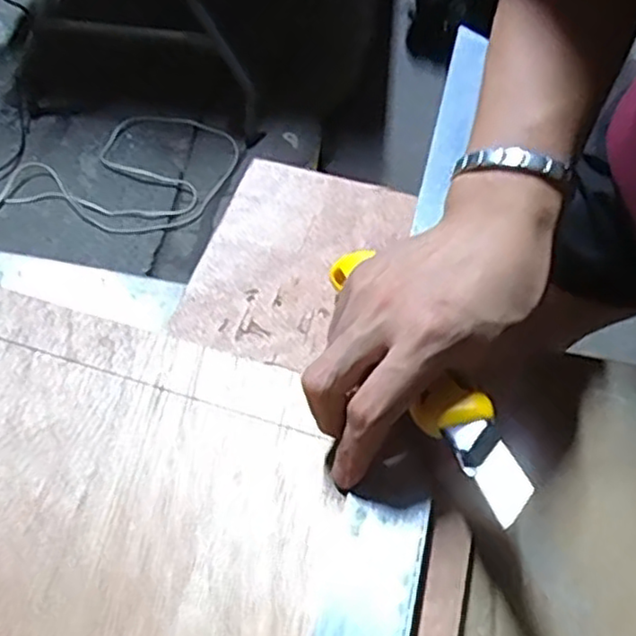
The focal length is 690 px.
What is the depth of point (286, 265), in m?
0.418
